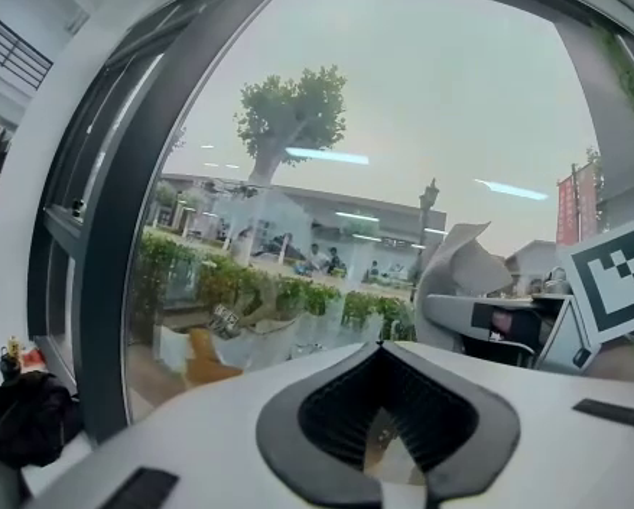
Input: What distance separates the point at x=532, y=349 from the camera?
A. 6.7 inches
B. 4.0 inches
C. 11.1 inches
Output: B
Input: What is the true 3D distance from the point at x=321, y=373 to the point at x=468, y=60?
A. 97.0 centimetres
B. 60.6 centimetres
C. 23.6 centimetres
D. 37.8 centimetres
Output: A
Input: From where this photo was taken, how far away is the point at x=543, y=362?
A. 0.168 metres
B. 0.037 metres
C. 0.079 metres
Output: C
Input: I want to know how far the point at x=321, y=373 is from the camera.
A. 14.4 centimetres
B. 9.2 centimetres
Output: B
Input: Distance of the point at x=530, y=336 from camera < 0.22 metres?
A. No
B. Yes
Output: B
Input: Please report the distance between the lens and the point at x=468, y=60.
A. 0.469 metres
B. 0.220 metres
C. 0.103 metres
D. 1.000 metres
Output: A
